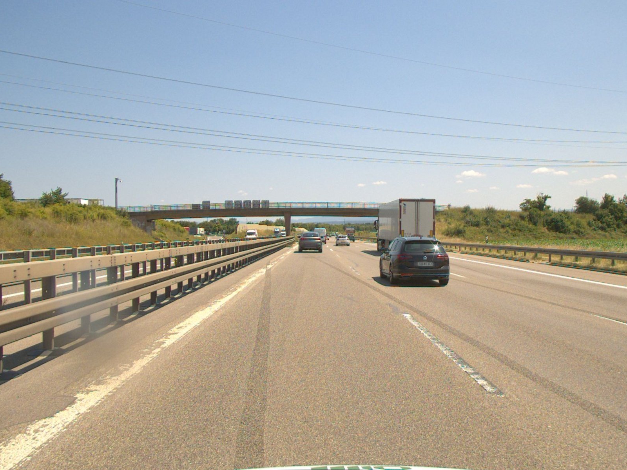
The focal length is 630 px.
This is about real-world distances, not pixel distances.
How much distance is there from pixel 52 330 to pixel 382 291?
398 inches

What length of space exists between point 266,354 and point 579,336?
4.84 m

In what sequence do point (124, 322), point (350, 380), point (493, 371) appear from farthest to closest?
point (124, 322) → point (493, 371) → point (350, 380)

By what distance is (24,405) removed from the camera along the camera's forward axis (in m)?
5.64

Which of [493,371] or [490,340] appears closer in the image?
[493,371]

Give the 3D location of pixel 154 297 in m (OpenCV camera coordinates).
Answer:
(-3.35, 1.26, 13.47)

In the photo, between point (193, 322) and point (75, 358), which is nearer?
point (75, 358)

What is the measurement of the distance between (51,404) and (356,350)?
3.88 meters

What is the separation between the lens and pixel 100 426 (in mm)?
5064

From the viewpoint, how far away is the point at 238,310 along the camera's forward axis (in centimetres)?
1250

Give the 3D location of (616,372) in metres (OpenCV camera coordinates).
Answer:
(3.39, 1.47, 7.01)

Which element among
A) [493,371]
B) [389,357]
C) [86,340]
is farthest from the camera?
[86,340]

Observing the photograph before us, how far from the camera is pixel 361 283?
19.1 metres

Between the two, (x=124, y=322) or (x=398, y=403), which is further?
(x=124, y=322)

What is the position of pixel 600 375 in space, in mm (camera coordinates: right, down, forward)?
(3163, 1471, 6907)

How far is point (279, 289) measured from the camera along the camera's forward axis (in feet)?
55.9

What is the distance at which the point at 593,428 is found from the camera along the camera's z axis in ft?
16.3

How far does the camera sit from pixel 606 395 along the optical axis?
19.8ft

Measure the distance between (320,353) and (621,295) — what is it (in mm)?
10790

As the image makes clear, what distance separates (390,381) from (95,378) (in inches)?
121

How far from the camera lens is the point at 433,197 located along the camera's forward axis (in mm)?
44196

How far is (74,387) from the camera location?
6304 mm

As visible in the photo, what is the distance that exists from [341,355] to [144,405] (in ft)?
9.91
